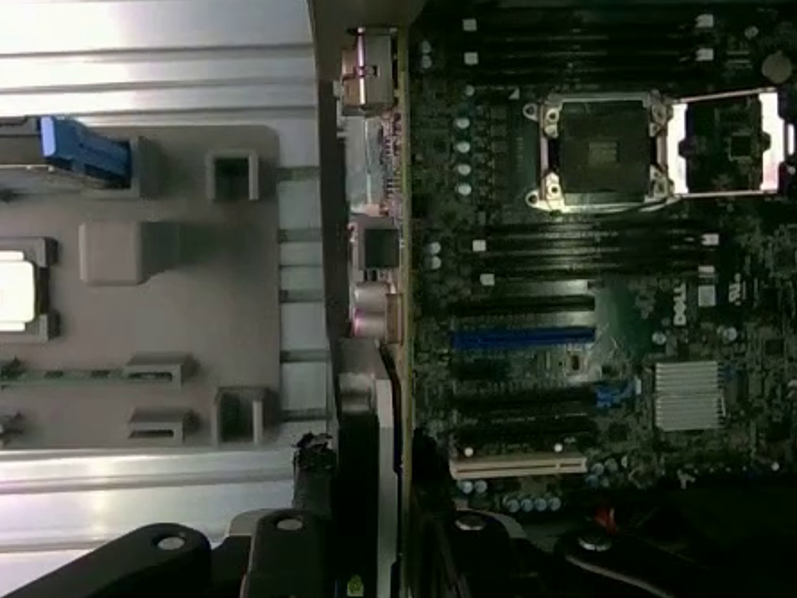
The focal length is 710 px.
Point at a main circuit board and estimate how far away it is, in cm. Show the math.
Location: (613, 213)
Opposite edges: (608, 16), (617, 488)
Size in pixels = sqrt((617 - 608)^2 + (488 - 16)^2) = 472 px
Actual size ≈ 30.4 cm
Distance = focal length * actual size / size in pixels = 710 * 30.4 / 472 = 45.7 cm
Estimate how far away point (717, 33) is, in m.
0.445
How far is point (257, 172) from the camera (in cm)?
41.7
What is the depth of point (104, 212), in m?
0.450
